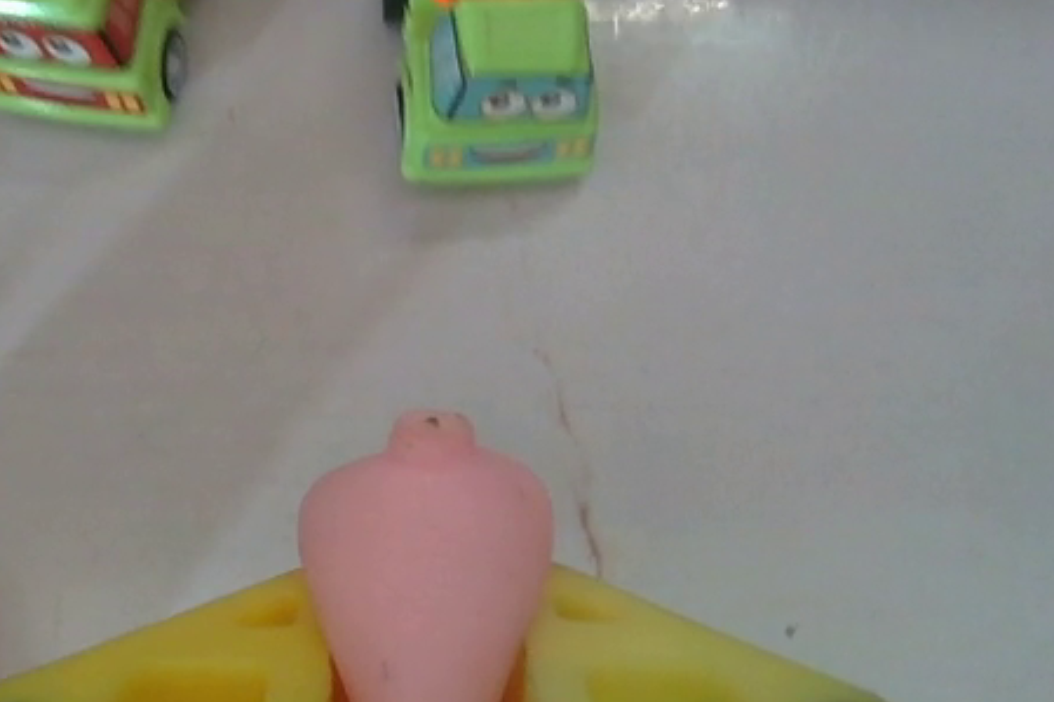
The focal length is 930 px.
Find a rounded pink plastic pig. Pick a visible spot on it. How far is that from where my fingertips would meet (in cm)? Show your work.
Where the fingertips would meet: pixel (429, 614), depth ≈ 9.4 cm
Rounded pink plastic pig: pixel (423, 536), depth ≈ 8.2 cm
Forward = object depth - fingertip depth = 8.2 - 9.4 = -1.2 cm
Right of the fingertips ≈ -0.1 cm
Down from the fingertips ≈ -1.1 cm
Distance = √(forward² + right² + down²) = √((-1.2)² + (-0.1)² + (-1.1)²) = 1.6 cm
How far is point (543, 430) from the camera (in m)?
0.140
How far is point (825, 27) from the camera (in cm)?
15.4
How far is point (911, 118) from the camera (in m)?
0.150
